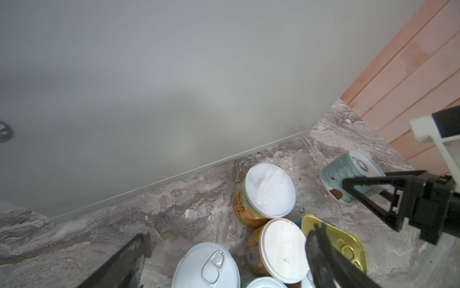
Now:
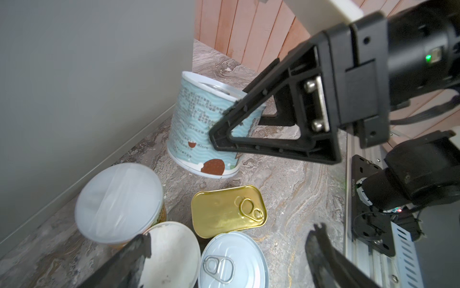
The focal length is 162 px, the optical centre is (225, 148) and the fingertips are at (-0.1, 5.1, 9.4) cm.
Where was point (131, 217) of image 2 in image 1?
[271, 203]
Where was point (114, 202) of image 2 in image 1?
[266, 188]
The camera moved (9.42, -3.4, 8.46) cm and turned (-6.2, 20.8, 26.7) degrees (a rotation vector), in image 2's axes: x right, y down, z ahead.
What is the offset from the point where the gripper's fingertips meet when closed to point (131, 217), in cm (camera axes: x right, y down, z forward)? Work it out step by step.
Match in image 1: (271, 203)
Lens distortion: small
Corrected for the turn = (271, 203) rotated by (6.2, -20.8, -26.7) degrees = (227, 171)
Disparity in x = 227 − 131 = 96 px
Pixels from centre = 227 − 225 = 2 px
Depth = (focal length × move right − pixels from centre × move ahead) ÷ disparity = (162 × 9.42 − 2 × 8.46) ÷ 96 = (1526.04 − 16.92) ÷ 96 = 1509.12 ÷ 96 = 15.7 cm
Right of the camera ≈ -9.1 cm
Down from the camera ≈ 6.3 cm
Offset = (right, down, depth) − fingertips = (-9.1, 6.3, 15.7) − (-0.1, 5.1, 9.4) = (-9.0, 1.2, 6.3) cm
Is that point where the fingertips would close? no
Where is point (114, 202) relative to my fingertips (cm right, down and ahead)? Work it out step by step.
Match in image 1: (266, 188)
Lens distortion: small
Corrected for the turn = (266, 188) rotated by (6.2, -20.8, -26.7) degrees = (217, 161)
Disparity in x = 217 − 114 = 103 px
Pixels from centre = 217 − 225 = -8 px
Depth = (focal length × move right − pixels from centre × move ahead) ÷ disparity = (162 × 9.42 − (-8) × 8.46) ÷ 103 = (1526.04 − (-67.68)) ÷ 103 = 1593.72 ÷ 103 = 15.5 cm
Right of the camera ≈ -10.6 cm
Down from the camera ≈ 4.8 cm
Offset = (right, down, depth) − fingertips = (-10.6, 4.8, 15.5) − (-0.1, 5.1, 9.4) = (-10.5, -0.3, 6.1) cm
Is that point where the fingertips would close? no
